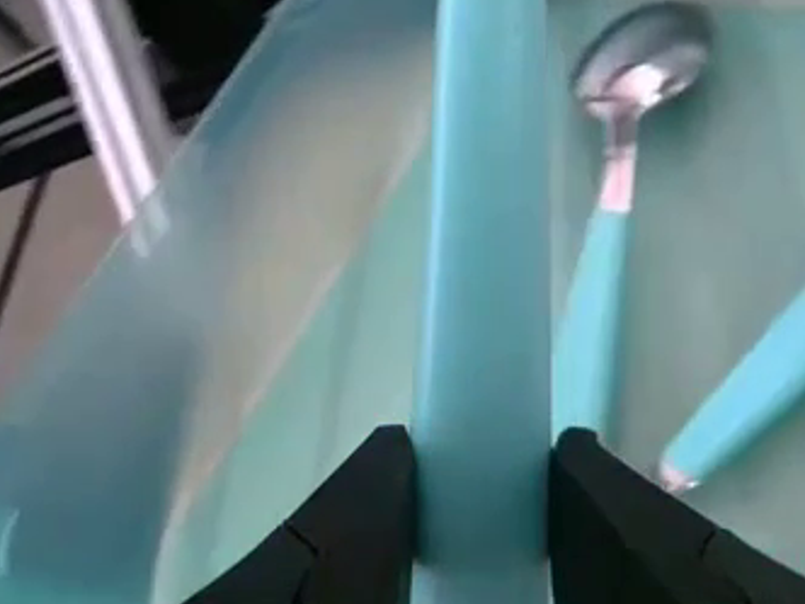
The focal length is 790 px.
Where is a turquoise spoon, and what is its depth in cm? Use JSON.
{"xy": [486, 180], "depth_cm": 10.8}
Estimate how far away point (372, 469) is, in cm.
8.9
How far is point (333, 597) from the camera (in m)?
0.062
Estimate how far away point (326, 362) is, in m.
0.244
